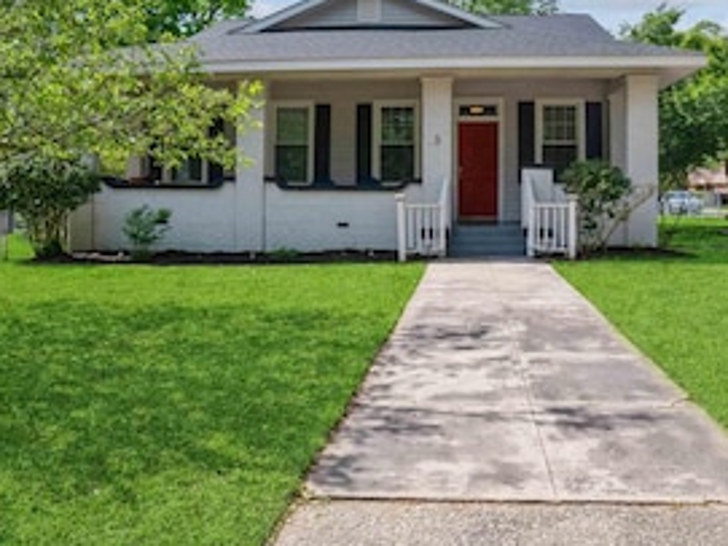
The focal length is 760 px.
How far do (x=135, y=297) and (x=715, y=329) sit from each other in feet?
19.4

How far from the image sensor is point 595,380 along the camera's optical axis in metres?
5.10

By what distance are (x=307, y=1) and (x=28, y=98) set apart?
9.60 meters

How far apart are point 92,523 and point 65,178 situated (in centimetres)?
982

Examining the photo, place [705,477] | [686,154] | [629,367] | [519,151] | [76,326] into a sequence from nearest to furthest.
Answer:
[705,477] < [629,367] < [76,326] < [519,151] < [686,154]

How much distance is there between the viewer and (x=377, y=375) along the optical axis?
535 cm

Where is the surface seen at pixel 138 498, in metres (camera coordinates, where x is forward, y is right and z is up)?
(3.27, -0.93, -0.92)

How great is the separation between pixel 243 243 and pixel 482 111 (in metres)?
5.14

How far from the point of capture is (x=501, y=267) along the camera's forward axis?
1088 centimetres

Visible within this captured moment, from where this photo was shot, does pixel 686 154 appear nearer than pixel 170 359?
No

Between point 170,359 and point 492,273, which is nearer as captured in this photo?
point 170,359

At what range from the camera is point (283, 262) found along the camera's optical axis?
12143 millimetres

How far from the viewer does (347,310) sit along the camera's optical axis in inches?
302

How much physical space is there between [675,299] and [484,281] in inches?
92.4

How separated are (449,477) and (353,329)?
330 centimetres

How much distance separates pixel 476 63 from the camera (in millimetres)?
11723

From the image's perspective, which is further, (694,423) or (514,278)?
(514,278)

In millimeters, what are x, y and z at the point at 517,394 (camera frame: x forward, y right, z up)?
(4841, 962, -737)

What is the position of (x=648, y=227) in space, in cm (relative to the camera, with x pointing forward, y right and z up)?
(1272, 479, 81)

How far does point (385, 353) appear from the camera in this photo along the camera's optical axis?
5.97 meters

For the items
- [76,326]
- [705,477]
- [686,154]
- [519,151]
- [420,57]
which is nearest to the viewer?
[705,477]

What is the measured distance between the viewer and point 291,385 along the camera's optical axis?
5.01 meters

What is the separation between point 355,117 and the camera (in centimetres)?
1420
